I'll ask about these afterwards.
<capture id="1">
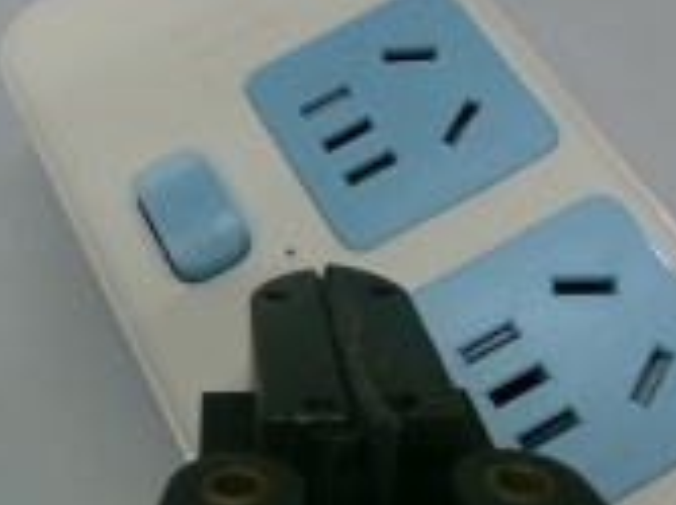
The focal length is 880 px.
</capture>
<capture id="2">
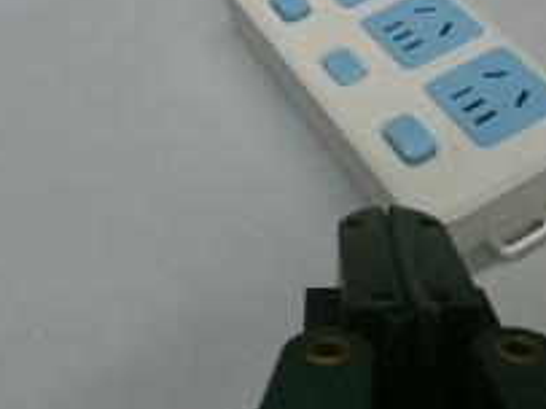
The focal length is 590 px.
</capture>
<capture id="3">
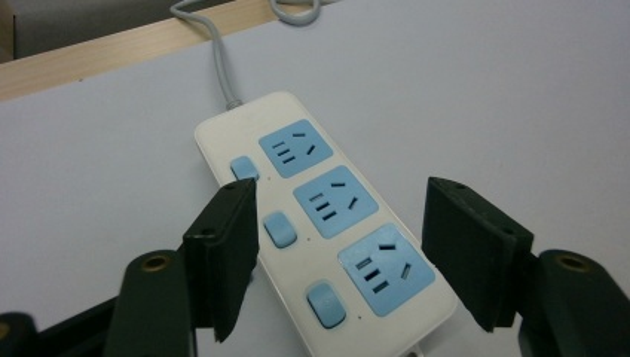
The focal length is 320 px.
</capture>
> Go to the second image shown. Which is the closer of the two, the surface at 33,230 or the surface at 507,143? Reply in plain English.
The surface at 507,143 is closer.
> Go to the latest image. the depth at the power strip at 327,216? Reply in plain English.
It's about 165 millimeters away.
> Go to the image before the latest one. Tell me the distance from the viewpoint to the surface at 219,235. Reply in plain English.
About 217 millimeters.
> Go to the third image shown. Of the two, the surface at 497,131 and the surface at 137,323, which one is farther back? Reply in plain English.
The surface at 497,131 is deeper.
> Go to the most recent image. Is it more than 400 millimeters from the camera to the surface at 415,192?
nope
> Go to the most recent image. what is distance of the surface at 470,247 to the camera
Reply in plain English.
81 millimeters from the camera.
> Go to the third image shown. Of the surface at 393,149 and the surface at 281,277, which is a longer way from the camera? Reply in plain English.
It's the surface at 393,149.
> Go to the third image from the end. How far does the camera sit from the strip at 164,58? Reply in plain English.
Maybe 134 millimeters.
